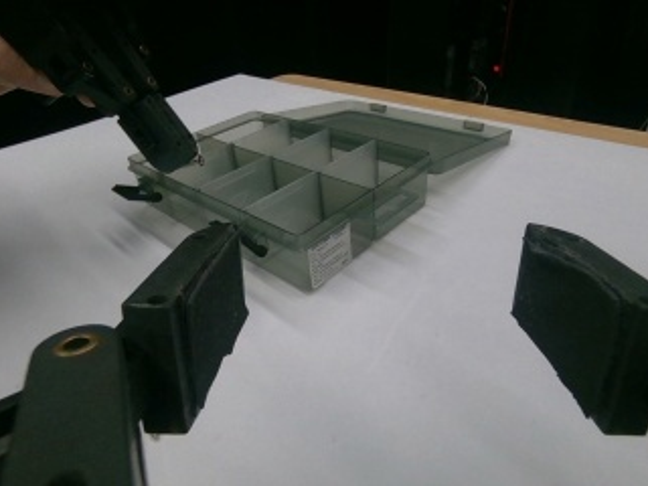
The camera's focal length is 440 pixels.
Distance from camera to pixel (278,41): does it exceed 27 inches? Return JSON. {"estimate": true}
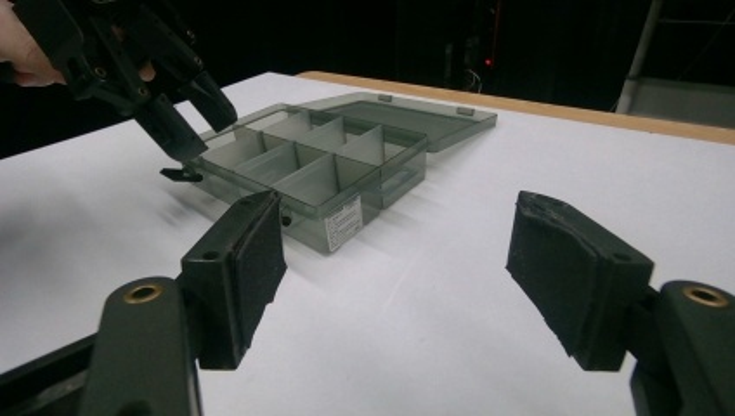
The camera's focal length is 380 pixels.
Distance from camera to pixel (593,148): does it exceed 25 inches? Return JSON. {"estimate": false}
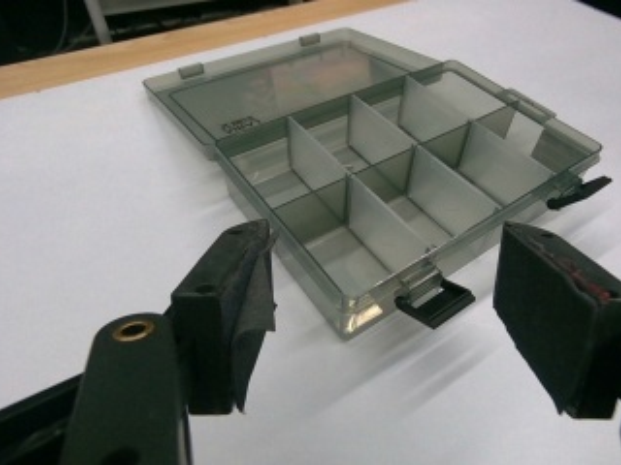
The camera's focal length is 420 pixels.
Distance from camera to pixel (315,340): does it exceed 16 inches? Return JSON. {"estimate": false}
